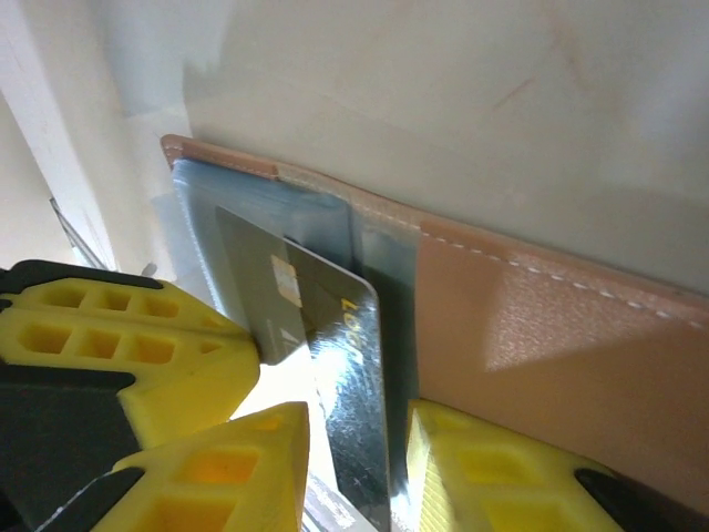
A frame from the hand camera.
> With depth held fixed, what translation aligns the gripper with the card holder @ x=577, y=354?
right by 3.0 cm / up by 3.4 cm
